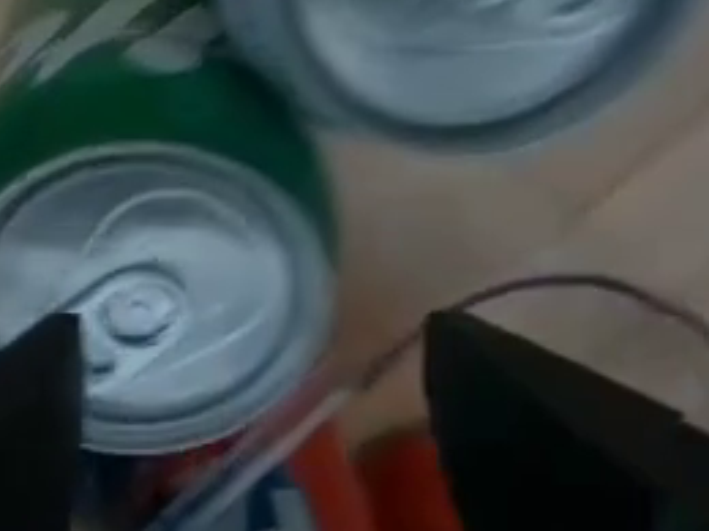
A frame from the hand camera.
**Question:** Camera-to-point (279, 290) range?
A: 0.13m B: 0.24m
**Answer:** A

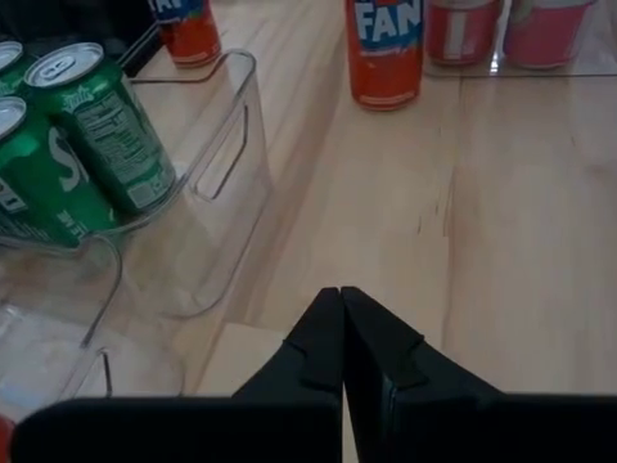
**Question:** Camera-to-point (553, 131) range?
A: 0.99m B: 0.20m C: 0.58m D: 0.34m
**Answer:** D

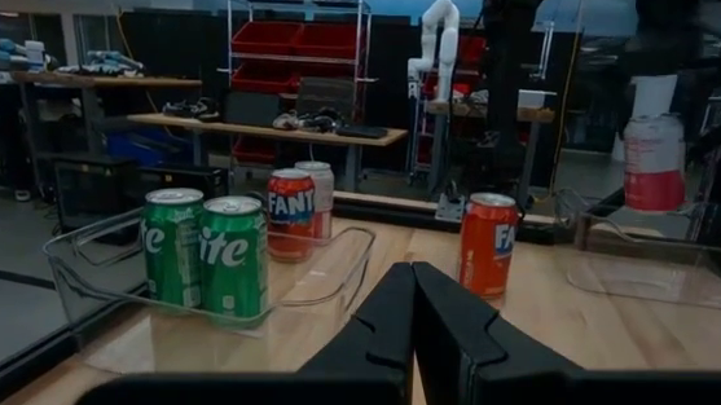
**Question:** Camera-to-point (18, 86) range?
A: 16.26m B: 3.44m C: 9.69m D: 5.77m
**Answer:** B

